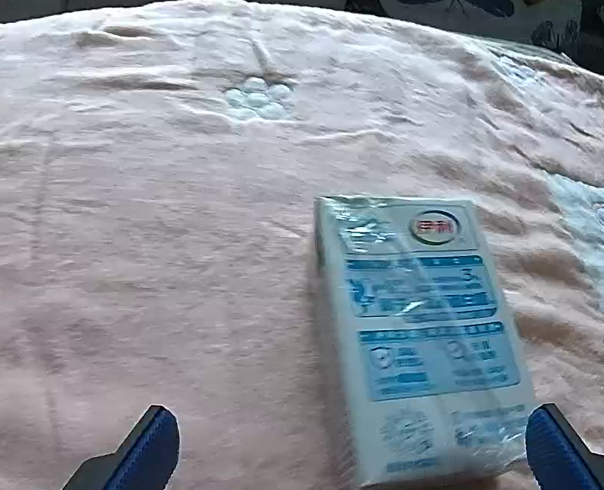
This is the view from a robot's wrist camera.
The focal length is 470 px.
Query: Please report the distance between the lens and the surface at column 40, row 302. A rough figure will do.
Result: roughly 7 in
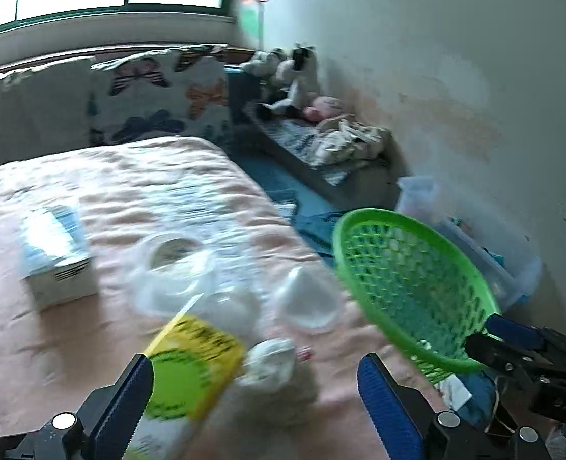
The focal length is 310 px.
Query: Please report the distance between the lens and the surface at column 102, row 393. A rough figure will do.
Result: roughly 3 in
